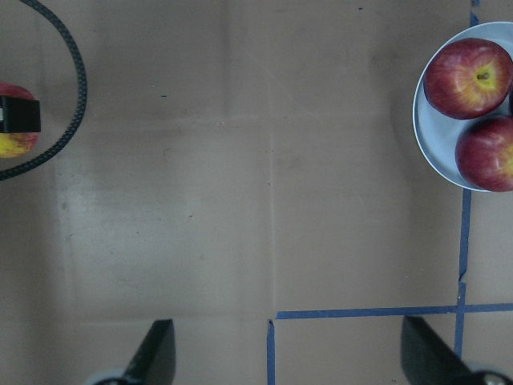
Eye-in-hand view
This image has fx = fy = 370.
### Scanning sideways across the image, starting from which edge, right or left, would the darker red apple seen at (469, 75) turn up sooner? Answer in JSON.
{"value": "right"}

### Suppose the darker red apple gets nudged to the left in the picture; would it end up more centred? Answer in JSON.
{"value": "yes"}

